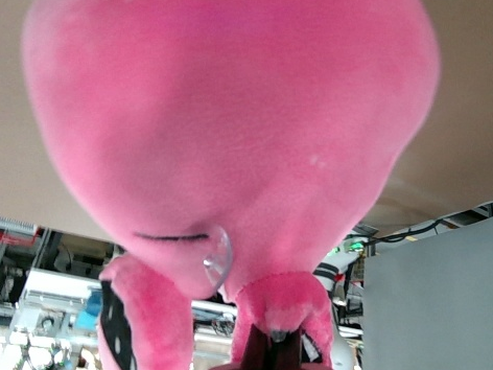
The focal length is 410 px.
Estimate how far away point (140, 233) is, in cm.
16.3
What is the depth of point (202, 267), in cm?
16.7
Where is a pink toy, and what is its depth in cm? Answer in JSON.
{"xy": [227, 101], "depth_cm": 14.9}
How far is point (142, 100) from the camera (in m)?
0.148
